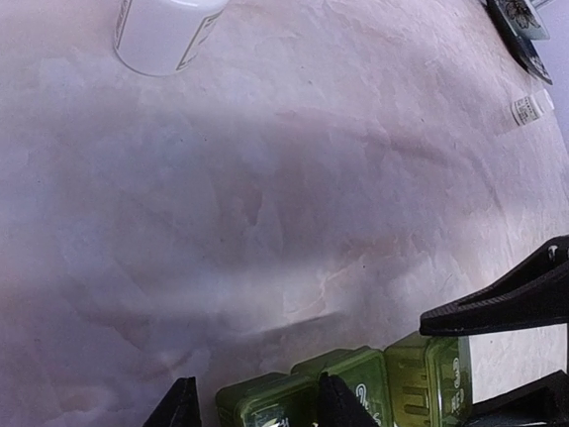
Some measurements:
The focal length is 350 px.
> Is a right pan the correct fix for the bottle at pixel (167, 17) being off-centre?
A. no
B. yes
A
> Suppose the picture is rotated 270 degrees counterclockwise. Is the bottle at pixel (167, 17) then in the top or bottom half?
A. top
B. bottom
A
